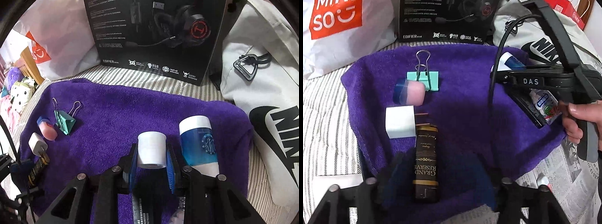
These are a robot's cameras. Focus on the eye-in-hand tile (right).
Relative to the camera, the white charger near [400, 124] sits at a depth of 12.3 centimetres.
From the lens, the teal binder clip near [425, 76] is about 17.0 centimetres away.
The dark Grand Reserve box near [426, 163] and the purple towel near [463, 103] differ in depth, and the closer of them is the dark Grand Reserve box.
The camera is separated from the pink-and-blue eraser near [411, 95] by 14.5 centimetres.
